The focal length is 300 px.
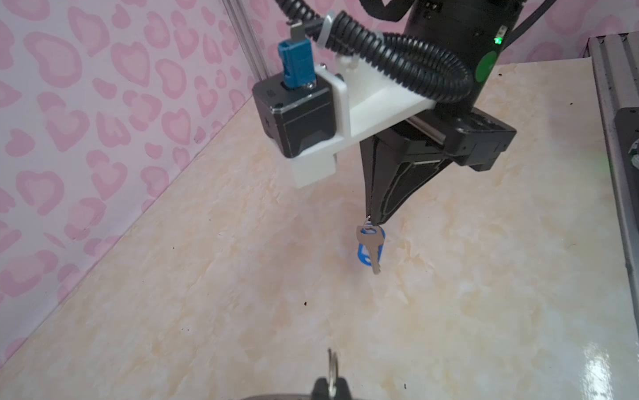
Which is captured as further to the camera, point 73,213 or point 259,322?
point 73,213

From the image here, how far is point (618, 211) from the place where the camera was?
0.311 m

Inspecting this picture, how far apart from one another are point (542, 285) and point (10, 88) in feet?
2.367

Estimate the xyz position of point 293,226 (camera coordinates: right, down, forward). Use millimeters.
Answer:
(-38, 37, 438)

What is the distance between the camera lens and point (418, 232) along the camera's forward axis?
0.366 m

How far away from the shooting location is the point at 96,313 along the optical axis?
1.435ft

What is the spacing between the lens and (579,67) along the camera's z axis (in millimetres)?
491

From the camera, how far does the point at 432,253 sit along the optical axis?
1.114 feet

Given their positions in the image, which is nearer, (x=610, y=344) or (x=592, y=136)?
(x=610, y=344)

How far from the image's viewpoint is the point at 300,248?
1.330ft

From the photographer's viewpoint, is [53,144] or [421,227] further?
[53,144]

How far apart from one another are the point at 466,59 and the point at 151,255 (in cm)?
50.7

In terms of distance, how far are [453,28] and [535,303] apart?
24.9 cm

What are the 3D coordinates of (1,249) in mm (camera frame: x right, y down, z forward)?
(-466, 70, 445)

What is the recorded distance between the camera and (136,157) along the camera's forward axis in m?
0.604

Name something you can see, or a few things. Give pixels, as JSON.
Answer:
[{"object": "keyring", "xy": [371, 238]}]

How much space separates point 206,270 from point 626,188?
529 millimetres

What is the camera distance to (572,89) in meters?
0.461
